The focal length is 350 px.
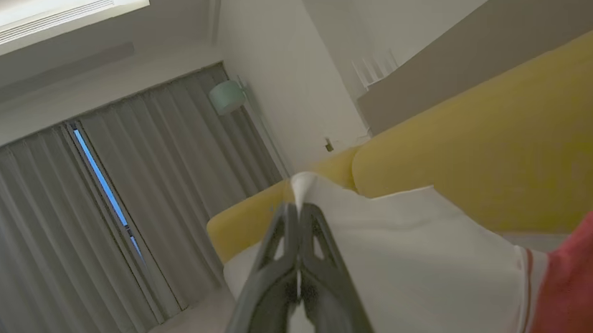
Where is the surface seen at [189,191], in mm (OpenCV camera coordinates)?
(-1033, 243, 3382)

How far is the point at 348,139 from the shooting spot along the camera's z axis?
202.3 centimetres

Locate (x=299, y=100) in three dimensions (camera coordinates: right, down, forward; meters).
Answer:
(0.020, -0.443, 2.385)

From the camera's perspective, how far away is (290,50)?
2.18m

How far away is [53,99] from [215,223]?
6.554 feet

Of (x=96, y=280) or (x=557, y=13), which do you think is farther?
(x=96, y=280)

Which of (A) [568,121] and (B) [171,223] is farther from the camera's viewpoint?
(B) [171,223]

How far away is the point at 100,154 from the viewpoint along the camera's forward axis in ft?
10.59

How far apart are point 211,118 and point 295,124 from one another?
1247mm

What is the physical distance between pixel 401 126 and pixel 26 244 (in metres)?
3.32

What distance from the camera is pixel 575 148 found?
63.4 centimetres

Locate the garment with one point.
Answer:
[432, 278]

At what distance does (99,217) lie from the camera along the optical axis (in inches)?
123.46

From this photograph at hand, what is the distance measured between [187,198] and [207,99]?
1.03 meters

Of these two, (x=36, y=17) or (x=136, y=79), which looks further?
(x=136, y=79)

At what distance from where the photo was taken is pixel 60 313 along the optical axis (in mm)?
2919

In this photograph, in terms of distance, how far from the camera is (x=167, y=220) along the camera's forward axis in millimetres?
3287

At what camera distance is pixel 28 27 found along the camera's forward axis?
2.39 metres
